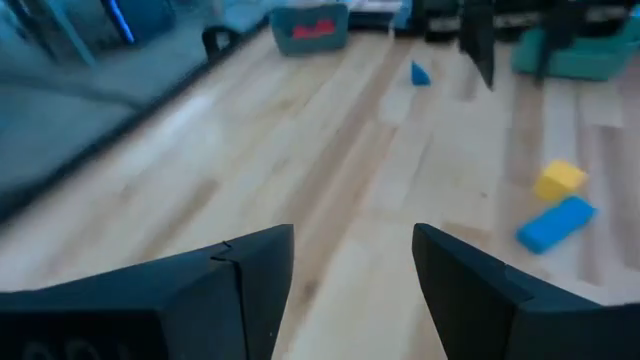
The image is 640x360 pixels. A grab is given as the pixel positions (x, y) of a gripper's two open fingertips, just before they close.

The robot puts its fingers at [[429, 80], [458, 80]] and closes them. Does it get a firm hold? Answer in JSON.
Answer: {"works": false, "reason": "misses"}

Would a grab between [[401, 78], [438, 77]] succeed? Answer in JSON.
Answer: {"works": true}

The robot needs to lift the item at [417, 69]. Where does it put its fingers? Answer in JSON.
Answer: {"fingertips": [[402, 76], [438, 77]]}

